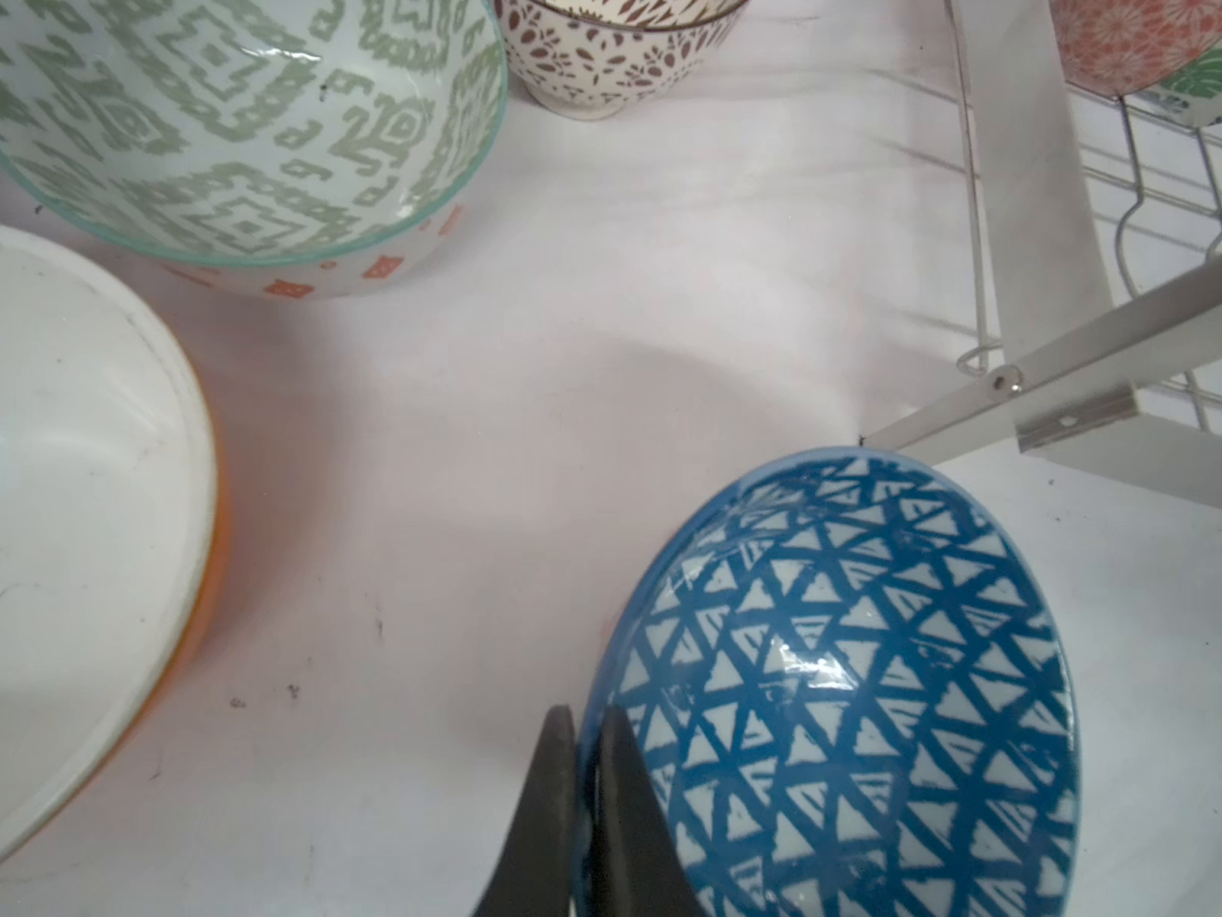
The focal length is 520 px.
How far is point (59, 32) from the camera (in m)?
0.129
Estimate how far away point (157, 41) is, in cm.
14.8
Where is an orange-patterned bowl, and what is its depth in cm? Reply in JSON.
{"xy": [47, 520], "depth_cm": 13.7}
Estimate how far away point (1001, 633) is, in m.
0.114
